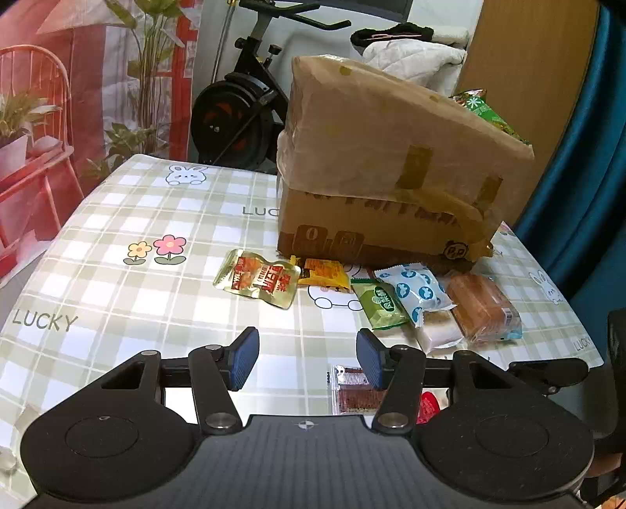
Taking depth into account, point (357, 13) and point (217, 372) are 1502 mm apart.
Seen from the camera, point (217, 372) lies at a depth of 83 mm.
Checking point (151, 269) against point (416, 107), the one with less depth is point (416, 107).
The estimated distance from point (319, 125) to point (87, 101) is 795 mm.
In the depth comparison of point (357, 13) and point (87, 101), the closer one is point (87, 101).
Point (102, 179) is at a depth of 764 mm.
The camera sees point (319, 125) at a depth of 248 mm.
